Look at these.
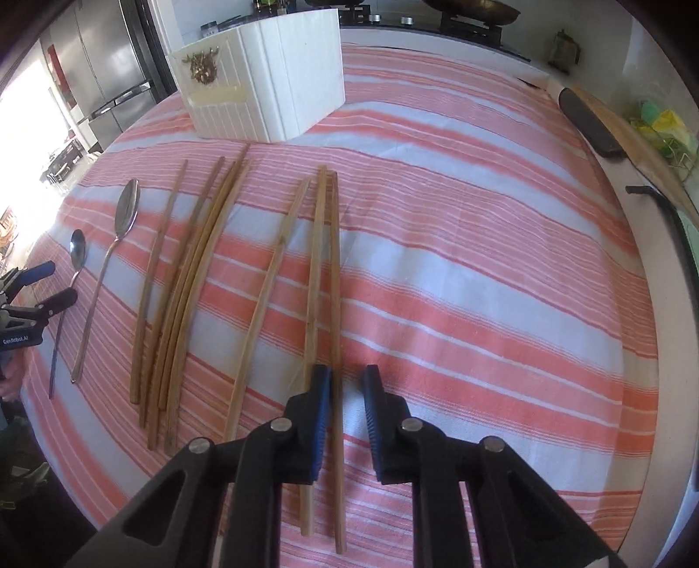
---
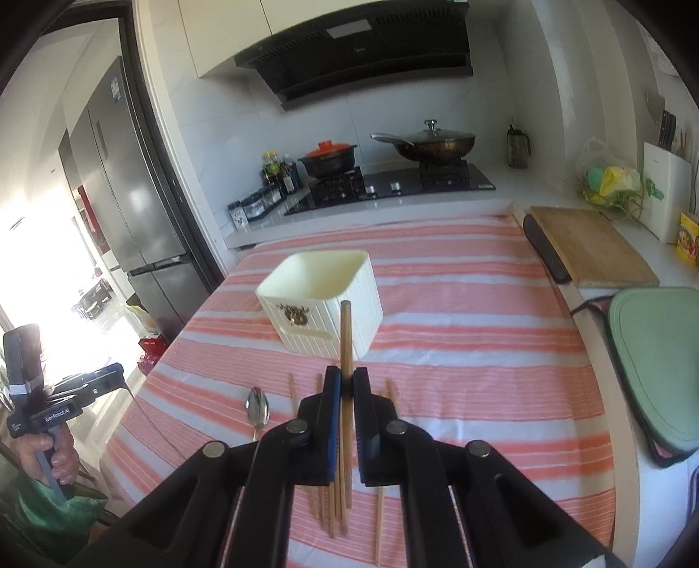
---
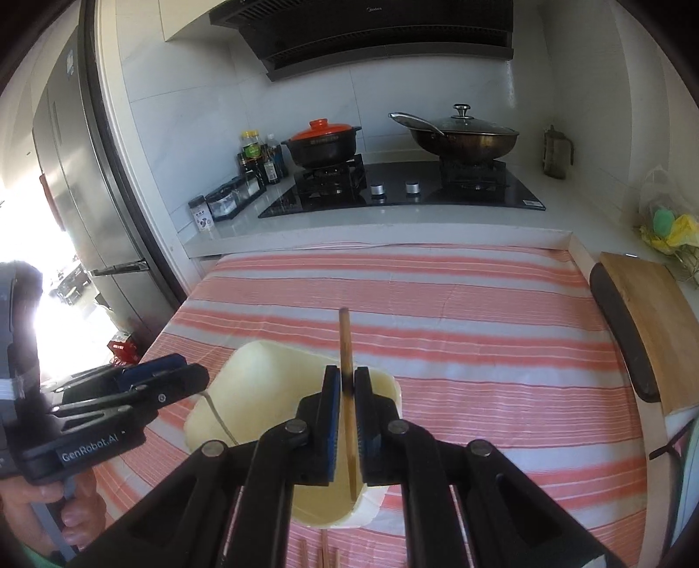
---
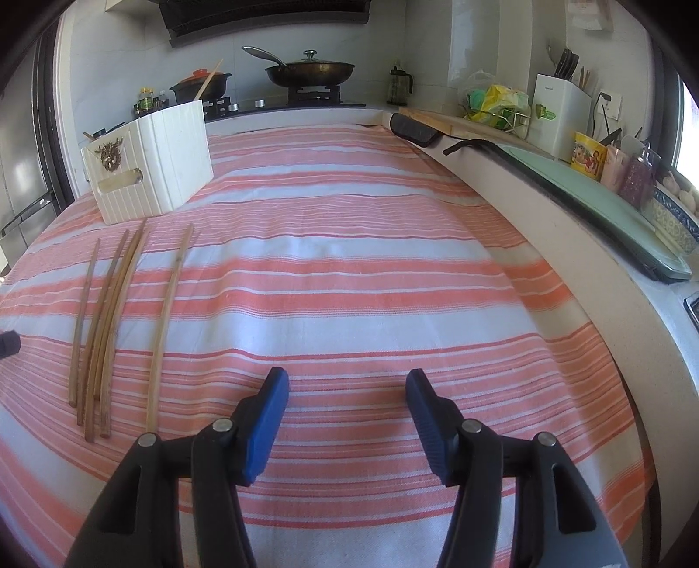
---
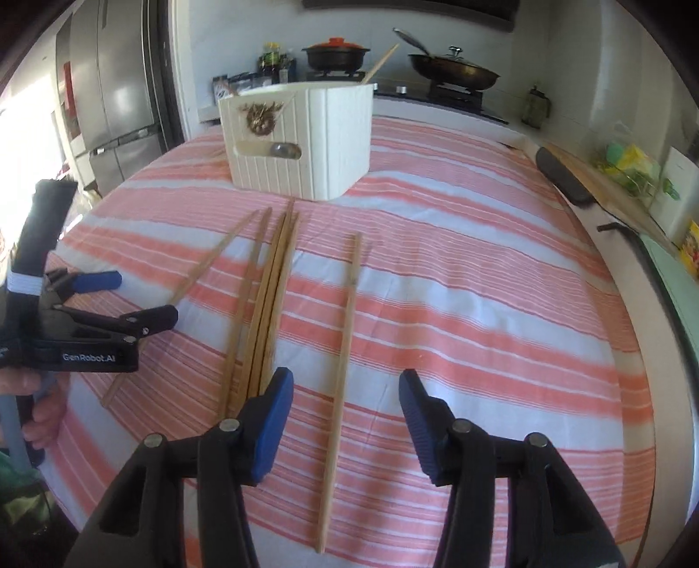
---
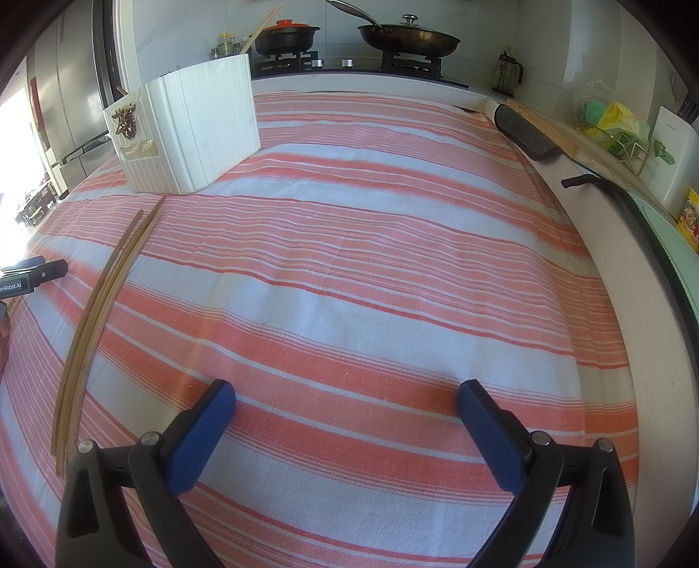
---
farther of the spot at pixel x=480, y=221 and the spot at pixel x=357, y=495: spot at pixel x=480, y=221
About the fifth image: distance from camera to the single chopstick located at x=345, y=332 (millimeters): 174
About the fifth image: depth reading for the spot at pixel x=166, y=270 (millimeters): 210
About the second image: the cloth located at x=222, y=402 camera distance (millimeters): 403
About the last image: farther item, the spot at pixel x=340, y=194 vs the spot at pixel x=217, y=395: spot at pixel x=340, y=194
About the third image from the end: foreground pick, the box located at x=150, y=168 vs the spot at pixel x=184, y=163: box located at x=150, y=168
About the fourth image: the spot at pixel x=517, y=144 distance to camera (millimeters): 299
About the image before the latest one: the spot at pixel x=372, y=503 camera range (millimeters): 105
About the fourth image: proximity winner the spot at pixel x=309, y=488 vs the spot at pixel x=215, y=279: spot at pixel x=309, y=488
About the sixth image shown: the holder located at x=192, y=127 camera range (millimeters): 172
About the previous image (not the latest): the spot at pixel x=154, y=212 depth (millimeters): 283
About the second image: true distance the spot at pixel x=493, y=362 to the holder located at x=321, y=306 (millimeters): 253
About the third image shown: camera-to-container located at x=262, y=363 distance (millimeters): 253
